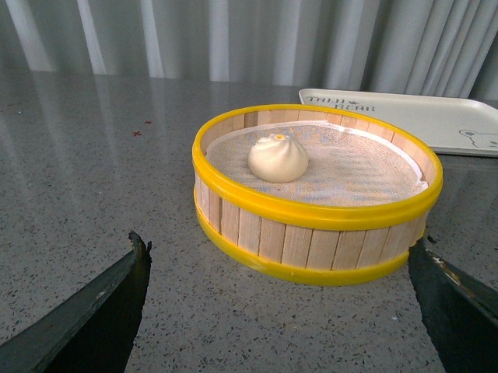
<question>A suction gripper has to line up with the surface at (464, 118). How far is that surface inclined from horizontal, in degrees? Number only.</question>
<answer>1</answer>
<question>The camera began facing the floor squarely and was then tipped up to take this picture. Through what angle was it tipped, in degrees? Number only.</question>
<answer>58</answer>
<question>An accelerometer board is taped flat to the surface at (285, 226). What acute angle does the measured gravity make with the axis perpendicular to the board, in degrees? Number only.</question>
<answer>83</answer>
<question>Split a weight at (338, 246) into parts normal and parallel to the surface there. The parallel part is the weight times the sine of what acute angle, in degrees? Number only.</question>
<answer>89</answer>
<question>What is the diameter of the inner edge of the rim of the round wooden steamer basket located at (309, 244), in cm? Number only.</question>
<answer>21.1</answer>
